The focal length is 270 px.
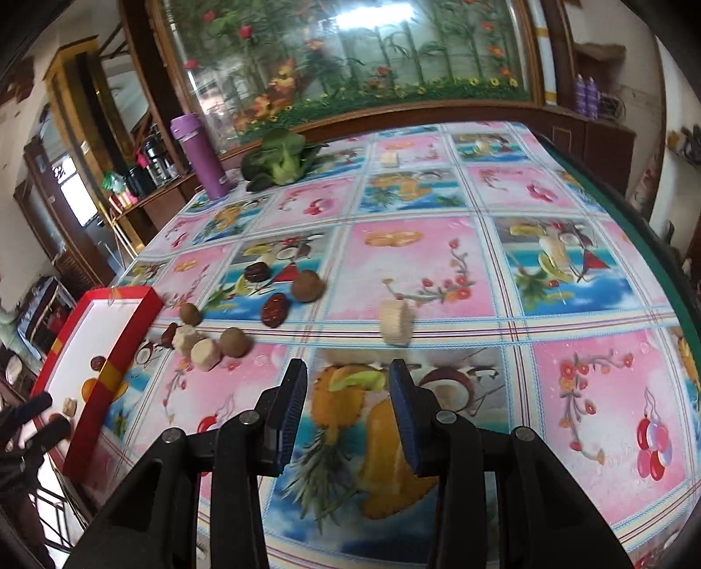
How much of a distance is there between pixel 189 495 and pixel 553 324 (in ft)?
0.684

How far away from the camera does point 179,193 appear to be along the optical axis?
4.166 feet

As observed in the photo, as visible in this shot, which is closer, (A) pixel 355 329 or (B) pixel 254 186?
(A) pixel 355 329

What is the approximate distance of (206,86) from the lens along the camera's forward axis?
3.301 ft

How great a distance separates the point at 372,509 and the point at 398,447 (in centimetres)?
3.7

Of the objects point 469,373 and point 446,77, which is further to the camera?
point 446,77

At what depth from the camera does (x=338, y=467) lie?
123mm

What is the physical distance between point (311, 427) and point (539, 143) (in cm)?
56.1

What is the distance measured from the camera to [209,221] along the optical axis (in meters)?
0.438

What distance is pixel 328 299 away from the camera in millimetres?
217

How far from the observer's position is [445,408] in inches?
5.22

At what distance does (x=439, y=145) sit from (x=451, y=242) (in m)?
0.295

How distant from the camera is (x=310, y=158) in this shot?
17.68 inches

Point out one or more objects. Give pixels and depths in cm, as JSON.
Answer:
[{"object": "single pale chunk", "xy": [397, 323], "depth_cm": 15.4}]

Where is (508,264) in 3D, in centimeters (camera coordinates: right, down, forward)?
(13.1, -2.6, 19.2)

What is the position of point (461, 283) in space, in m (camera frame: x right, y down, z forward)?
(0.087, -0.010, 0.192)

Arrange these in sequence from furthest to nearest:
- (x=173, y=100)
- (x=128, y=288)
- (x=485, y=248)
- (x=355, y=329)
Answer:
(x=173, y=100), (x=128, y=288), (x=485, y=248), (x=355, y=329)

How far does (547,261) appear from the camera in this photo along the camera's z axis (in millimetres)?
181
